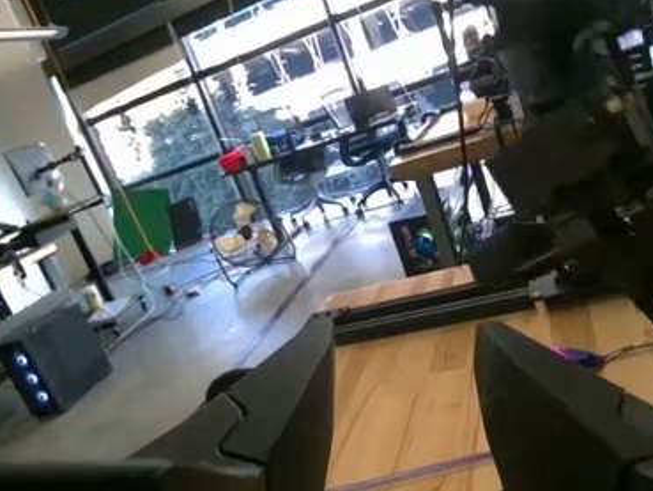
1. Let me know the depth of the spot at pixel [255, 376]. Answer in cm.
8.1 centimetres or so.
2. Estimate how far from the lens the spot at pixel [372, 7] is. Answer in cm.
It's roughly 452.3 centimetres from the lens.
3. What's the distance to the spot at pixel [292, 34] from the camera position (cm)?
Maybe 478.1 centimetres.
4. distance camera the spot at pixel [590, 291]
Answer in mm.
I'd estimate 658 millimetres.
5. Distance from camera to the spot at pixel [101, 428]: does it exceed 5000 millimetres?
No.
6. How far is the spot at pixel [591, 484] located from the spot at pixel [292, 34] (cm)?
Around 505.0 centimetres.
